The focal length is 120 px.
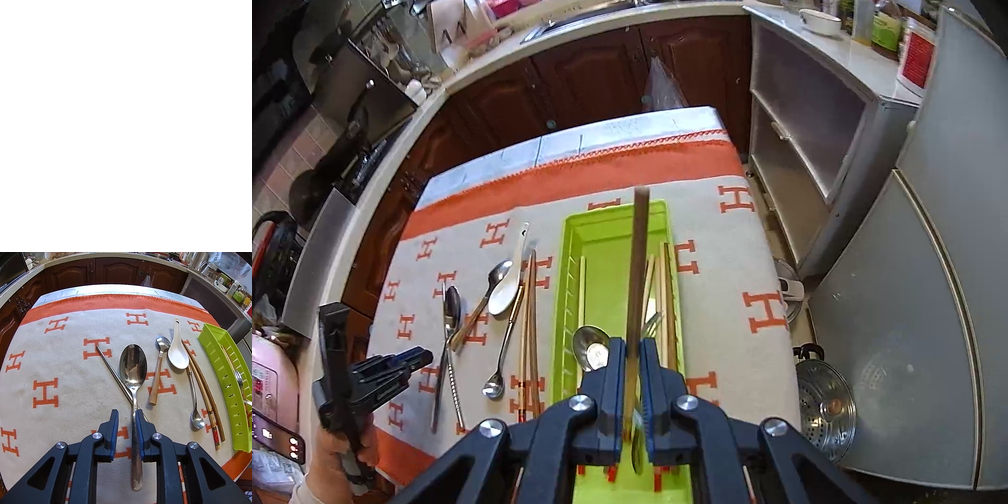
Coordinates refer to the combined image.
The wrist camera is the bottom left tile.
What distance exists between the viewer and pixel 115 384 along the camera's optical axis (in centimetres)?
16.6

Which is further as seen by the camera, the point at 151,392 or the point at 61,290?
the point at 61,290

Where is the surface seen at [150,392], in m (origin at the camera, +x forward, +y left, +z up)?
(0.168, -0.035, -0.021)

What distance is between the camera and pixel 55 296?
26.8cm

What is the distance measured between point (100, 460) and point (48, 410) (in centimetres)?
11.7

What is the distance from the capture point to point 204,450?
55mm

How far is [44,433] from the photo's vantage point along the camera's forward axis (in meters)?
0.121

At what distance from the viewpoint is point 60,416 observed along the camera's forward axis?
0.444 feet

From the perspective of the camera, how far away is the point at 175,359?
192 millimetres

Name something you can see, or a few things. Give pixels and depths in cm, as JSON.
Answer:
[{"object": "wooden-handled spoon", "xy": [157, 372], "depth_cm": 17.4}, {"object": "green tray", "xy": [220, 360], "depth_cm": 18.7}, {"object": "orange-and-cream cloth", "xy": [57, 360], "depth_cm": 16.9}, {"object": "slim spoon", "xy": [195, 399], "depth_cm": 16.7}, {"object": "metal chopstick", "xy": [114, 374], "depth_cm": 16.9}, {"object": "large spoon", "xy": [133, 366], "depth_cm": 16.3}]

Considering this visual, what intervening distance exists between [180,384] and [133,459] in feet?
0.434

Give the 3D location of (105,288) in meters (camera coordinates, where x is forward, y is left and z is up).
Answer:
(0.304, 0.064, 0.290)

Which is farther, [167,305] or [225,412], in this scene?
[167,305]

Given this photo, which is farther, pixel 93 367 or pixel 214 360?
pixel 214 360

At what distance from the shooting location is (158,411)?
157mm

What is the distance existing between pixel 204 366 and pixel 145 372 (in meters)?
0.144

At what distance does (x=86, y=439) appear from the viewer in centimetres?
7.0
